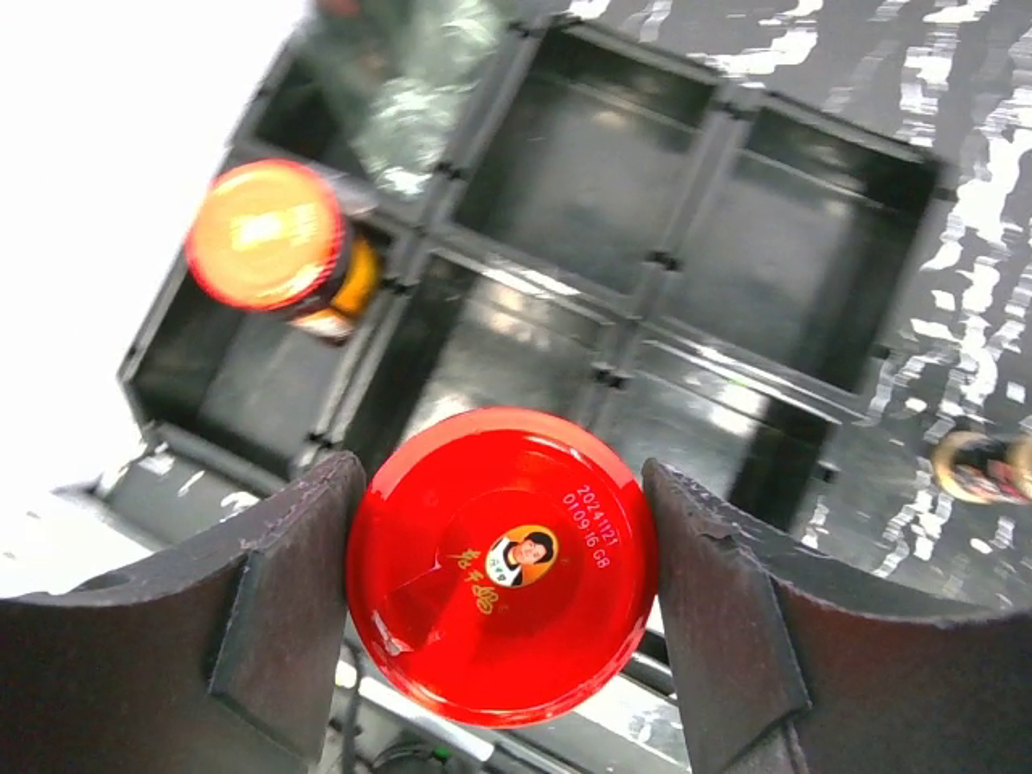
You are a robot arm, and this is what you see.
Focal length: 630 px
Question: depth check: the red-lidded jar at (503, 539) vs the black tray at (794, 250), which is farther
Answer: The black tray is deeper.

